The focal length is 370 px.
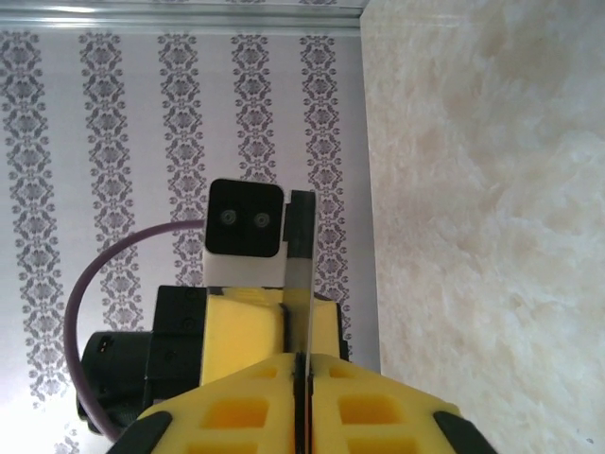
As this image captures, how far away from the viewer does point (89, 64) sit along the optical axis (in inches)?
25.94

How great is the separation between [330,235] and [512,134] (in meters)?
0.451

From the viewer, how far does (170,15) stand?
656mm

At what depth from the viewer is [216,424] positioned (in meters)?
0.066

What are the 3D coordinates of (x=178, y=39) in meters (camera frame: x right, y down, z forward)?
(-0.230, -0.355, 0.683)

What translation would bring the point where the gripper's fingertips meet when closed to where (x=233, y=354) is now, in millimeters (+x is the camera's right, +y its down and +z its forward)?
(-23, 6, 30)

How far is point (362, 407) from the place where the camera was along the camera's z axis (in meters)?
0.070

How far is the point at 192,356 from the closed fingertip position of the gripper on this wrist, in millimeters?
108

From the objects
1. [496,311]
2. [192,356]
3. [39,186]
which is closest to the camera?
[192,356]

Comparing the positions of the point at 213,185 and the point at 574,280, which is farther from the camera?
the point at 574,280

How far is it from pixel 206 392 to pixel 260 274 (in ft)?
0.434

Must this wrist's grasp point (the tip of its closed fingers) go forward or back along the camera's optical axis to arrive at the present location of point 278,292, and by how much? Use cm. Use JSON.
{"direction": "forward", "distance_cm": 7.2}

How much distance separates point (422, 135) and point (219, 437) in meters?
0.482

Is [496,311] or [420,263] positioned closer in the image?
[496,311]

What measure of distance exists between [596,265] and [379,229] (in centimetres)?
41.1

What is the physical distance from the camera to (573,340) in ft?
0.902

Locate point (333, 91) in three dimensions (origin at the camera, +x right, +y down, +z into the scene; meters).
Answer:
(0.061, -0.277, 0.737)

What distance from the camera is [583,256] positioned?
0.856 ft

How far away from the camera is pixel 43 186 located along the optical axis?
0.655 m

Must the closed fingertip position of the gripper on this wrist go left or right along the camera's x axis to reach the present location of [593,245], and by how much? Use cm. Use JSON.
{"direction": "right", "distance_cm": 19.9}

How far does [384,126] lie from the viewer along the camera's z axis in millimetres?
603

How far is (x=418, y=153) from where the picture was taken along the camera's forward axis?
1.618 ft

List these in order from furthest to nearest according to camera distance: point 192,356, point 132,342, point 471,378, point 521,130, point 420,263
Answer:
point 420,263
point 471,378
point 521,130
point 132,342
point 192,356

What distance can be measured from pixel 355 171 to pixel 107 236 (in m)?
0.487

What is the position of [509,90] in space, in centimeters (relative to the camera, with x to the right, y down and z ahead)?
(18.0, -12.2, 32.0)

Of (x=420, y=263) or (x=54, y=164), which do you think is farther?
(x=54, y=164)

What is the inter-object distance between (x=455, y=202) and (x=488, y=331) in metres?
0.141
